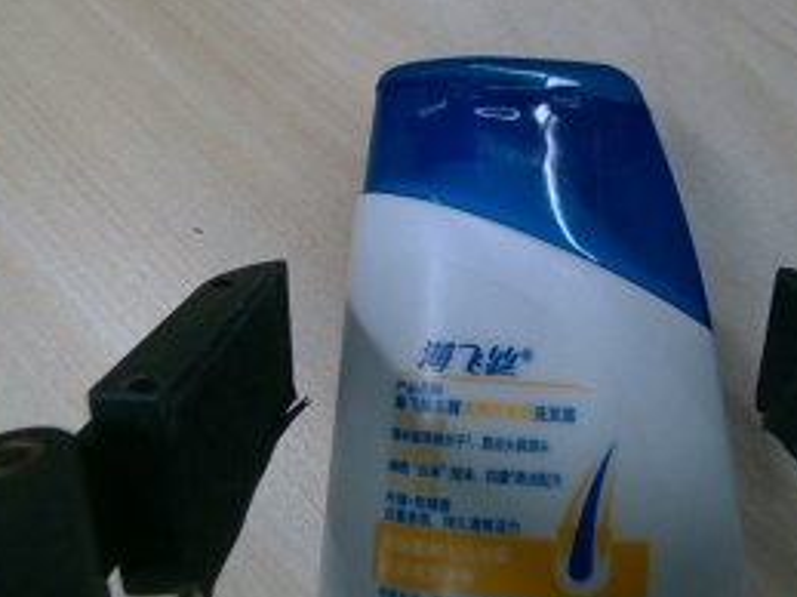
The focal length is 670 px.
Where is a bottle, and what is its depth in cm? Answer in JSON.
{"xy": [533, 392], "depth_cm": 8.5}
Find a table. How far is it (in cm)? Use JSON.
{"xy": [38, 69], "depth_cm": 14.3}
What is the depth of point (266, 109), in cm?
13.5
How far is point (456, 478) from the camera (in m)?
0.084
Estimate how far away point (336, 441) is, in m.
0.093
